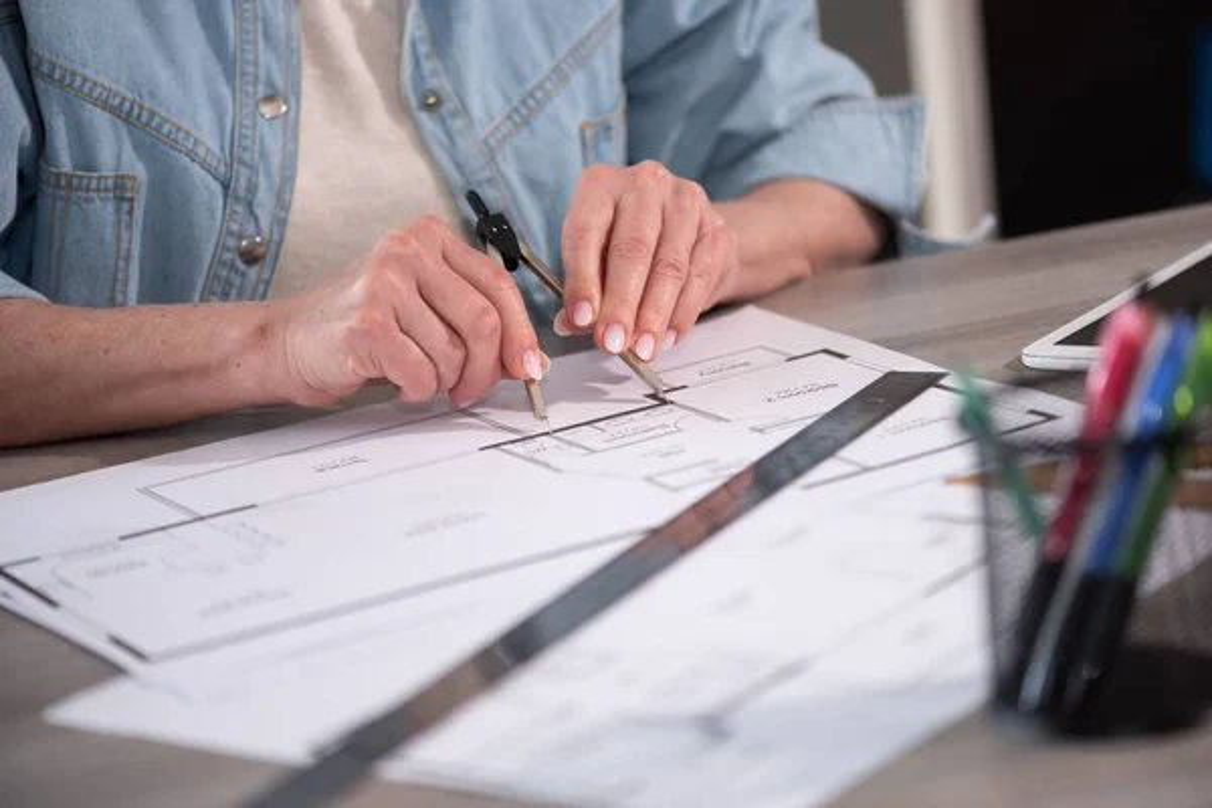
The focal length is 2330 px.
Query: Depth estimate for the drafting compass, please. Tell me briefly.
Result: 1035 mm from the camera.
